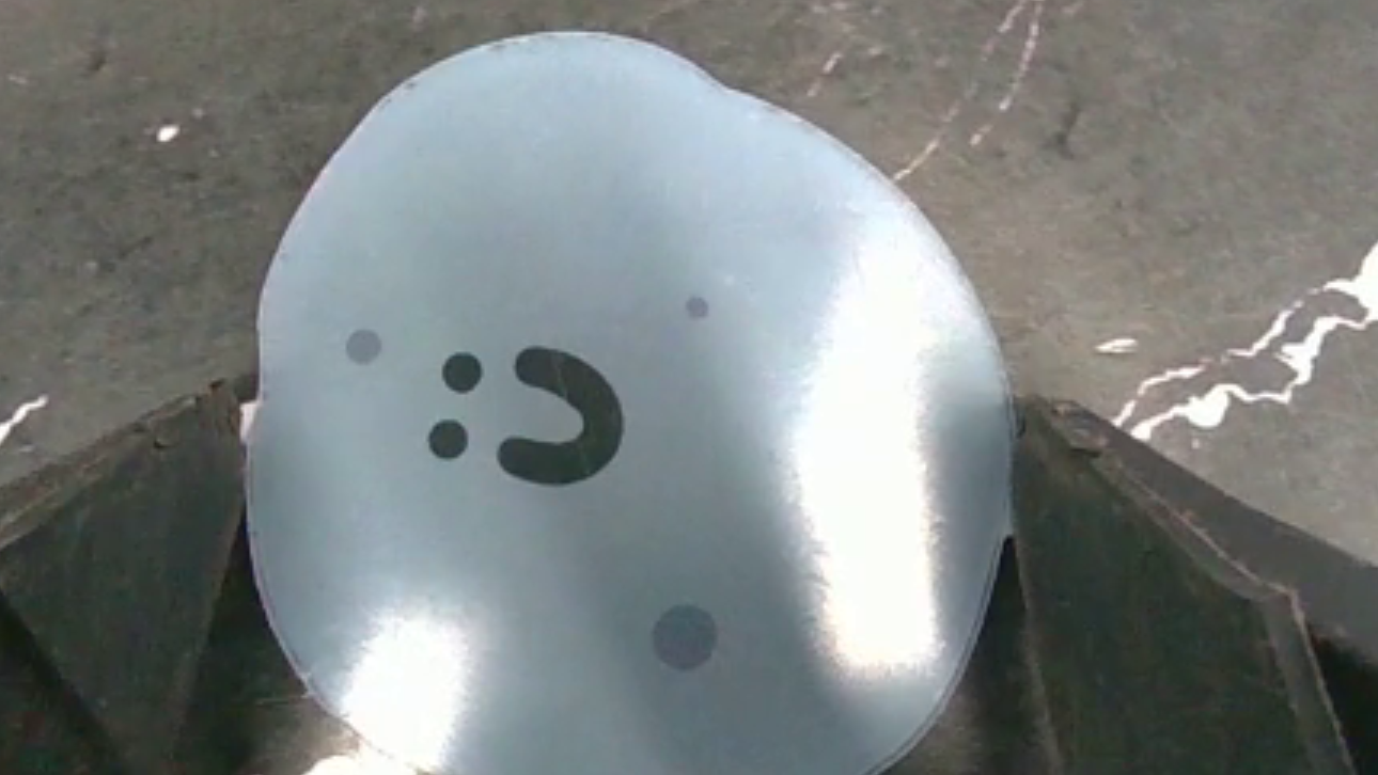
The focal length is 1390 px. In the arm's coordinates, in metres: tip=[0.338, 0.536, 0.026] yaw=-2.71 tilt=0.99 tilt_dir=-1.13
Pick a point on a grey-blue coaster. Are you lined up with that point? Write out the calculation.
Grey-blue coaster: at (626, 443)
Going straight down, the gripper lands at: (616, 428)
Offset right in the image ≈ 0.001 m
Offset up in the image ≈ -0.002 m
Image right, in the arm's axes = (cos(yaw), sin(yaw)) = (cos(-2.71), sin(-2.71)) = (-0.908, -0.418)
Image up, in the arm's axes = (-sin(yaw), cos(yaw)) = (0.418, -0.908)
Move = offset right · image right + offset up · image up = 0.001 · (-0.908, -0.418) + (-0.002) · (0.418, -0.908) = (-0.002, 0.001) m
Goal = tip + move = (0.338, 0.536) + (-0.002, 0.001) = (0.336, 0.537) m
Distance to move = √((-0.002)² + 0.001²) = 0.002 m
Lined up (within 0.02 m)? 0.002 < 0.02, so yes
